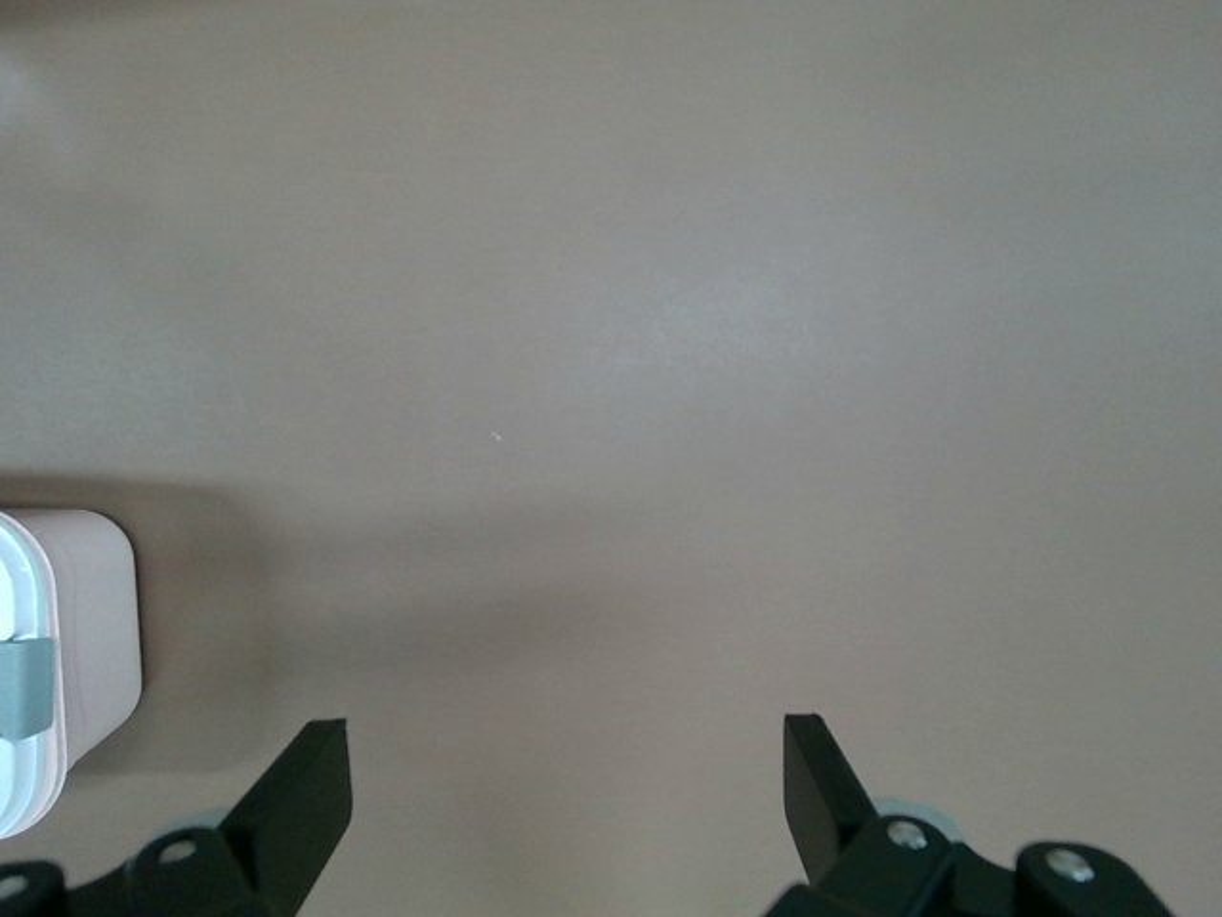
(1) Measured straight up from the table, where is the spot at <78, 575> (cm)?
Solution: 10.1 centimetres
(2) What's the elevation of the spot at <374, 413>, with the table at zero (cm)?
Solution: 0.0 centimetres
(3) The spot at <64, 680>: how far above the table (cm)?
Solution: 13.0 centimetres
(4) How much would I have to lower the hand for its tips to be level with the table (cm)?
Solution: 47.6 centimetres
